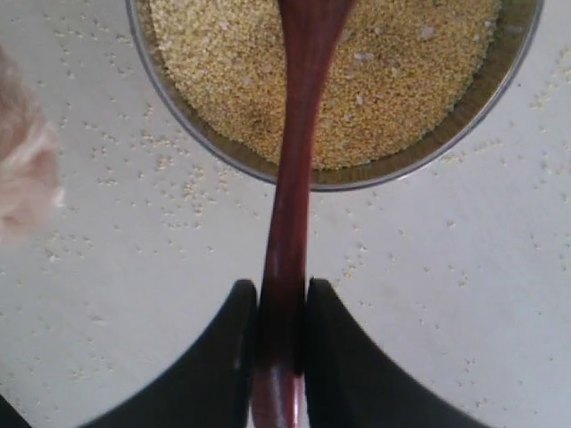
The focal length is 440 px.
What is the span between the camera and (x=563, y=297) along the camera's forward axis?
235 mm

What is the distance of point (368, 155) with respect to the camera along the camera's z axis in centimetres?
17.6

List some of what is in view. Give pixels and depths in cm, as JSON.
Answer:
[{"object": "millet", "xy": [374, 80], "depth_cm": 17.6}, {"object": "spoon handle", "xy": [293, 205], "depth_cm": 10.7}]

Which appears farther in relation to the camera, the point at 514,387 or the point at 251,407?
the point at 514,387

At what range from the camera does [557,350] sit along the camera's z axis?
0.244 meters

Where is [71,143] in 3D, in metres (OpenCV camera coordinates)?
(-0.113, -0.028, 0.236)

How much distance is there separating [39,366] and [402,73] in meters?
0.275

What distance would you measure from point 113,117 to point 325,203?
0.119 m

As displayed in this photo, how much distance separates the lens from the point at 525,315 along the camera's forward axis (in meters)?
0.240

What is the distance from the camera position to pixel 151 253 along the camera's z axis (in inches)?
9.87

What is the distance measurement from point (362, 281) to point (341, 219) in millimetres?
38

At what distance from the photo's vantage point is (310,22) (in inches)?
4.35

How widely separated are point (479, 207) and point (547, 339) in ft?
0.283

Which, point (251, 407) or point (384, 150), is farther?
point (384, 150)

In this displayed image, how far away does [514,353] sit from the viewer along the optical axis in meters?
0.247

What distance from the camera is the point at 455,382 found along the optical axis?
25.5 centimetres

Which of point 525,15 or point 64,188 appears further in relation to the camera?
point 64,188

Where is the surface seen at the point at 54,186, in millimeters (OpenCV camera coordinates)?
(-70, -3, 136)
